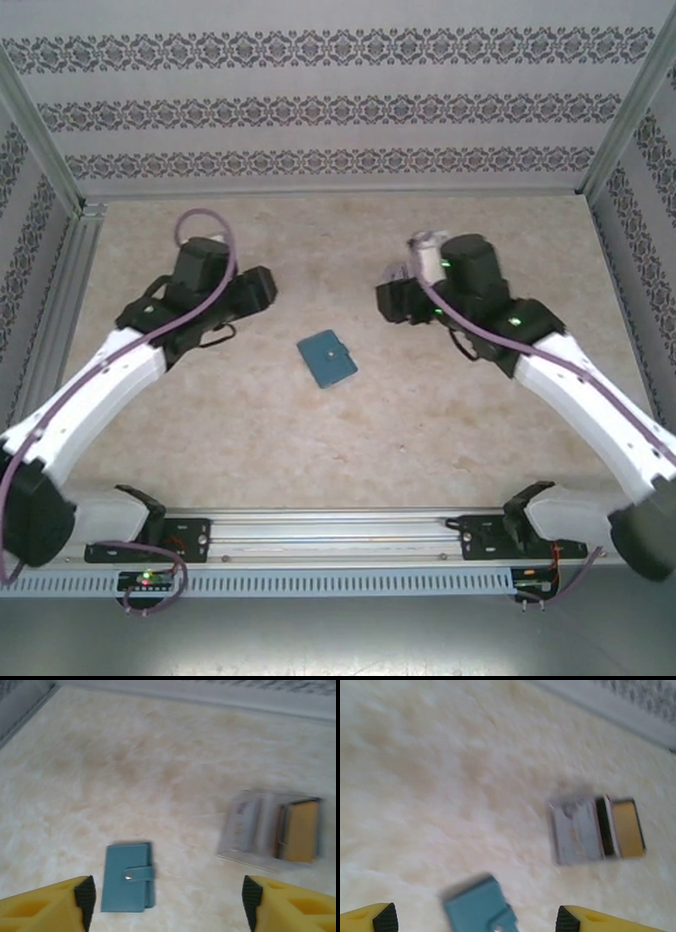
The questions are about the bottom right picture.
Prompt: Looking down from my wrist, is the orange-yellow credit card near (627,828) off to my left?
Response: Nope.

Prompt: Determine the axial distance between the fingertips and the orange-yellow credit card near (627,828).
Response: 0.278 m in the pointing direction.

